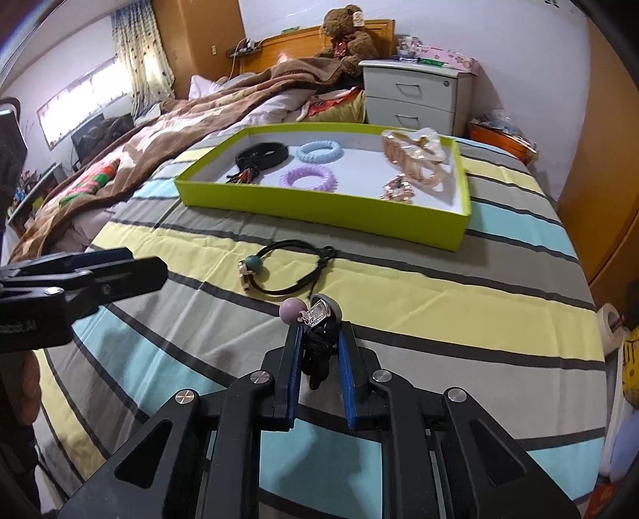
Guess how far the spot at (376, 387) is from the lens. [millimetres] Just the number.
74
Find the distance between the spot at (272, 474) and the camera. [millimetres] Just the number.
86
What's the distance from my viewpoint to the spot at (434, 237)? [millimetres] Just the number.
156
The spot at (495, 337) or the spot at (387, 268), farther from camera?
spot at (387, 268)
